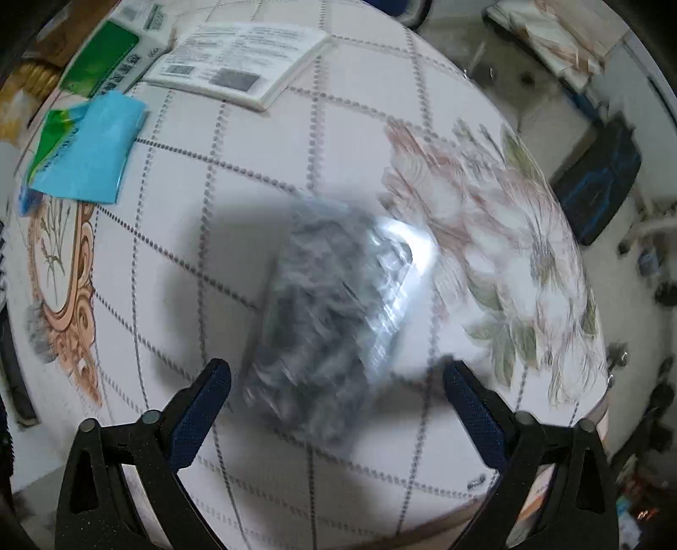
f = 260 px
### How far into the scene is the spot at (129, 284), counting from the camera?
Its depth is about 110 mm.

### At what distance from the camera does the spot at (501, 315) appear?
About 98 mm from the camera.

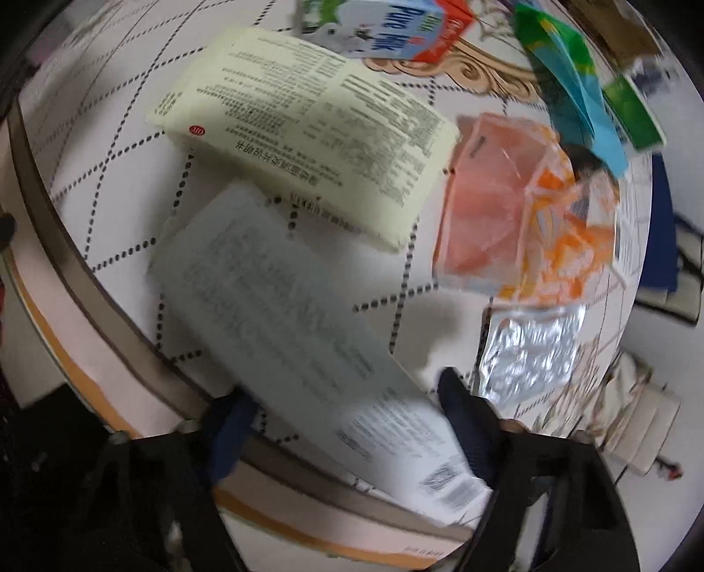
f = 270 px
### How far into the scene is the spot at (162, 185), counting from the camera?
Its depth is about 94 mm.

### At what distance from the camera does the spot at (469, 316) appear?
About 148 mm from the camera.

